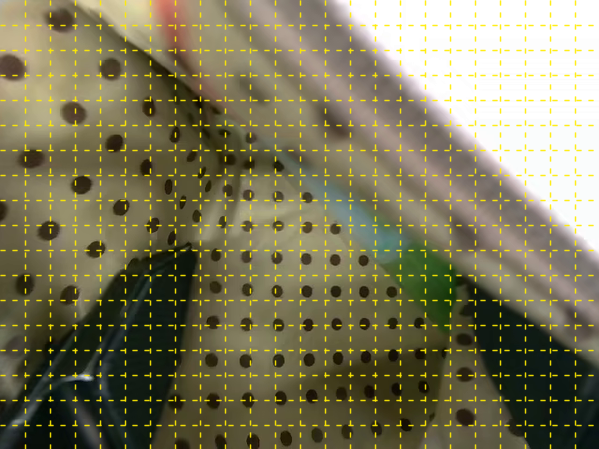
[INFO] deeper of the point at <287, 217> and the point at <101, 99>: the point at <287, 217>
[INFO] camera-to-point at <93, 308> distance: 2.8 inches
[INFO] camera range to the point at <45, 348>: 2.7 inches
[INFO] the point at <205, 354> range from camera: 4.0 inches
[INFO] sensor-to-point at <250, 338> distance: 4.3 inches
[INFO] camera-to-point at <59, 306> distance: 2.9 inches
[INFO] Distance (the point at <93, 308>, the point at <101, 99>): 1.6 inches
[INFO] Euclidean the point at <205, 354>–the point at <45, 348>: 1.6 inches
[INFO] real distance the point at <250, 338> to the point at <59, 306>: 2.0 inches
